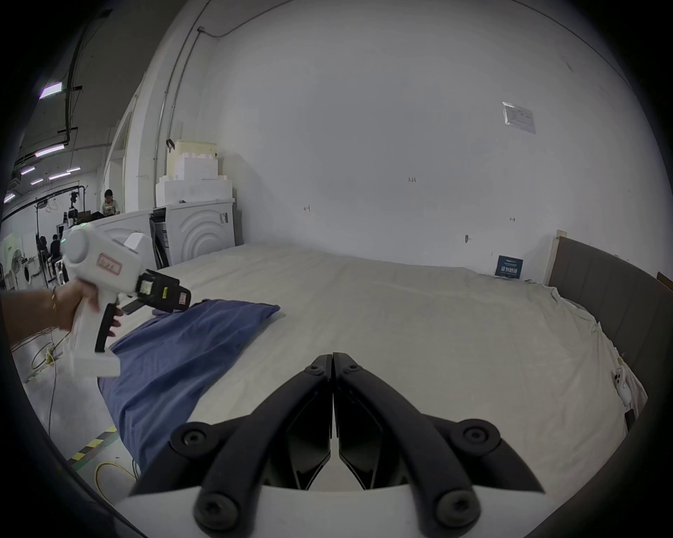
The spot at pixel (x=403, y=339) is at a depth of 43.6 centimetres.
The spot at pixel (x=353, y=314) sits 53.8 centimetres from the camera.
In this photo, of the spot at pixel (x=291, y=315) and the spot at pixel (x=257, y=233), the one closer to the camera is the spot at pixel (x=291, y=315).
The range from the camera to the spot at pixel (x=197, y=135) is 145.5 centimetres.
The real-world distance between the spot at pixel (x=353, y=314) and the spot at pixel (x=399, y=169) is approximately 85.8 centimetres.
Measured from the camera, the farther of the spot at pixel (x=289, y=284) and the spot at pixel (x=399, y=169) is the spot at pixel (x=399, y=169).
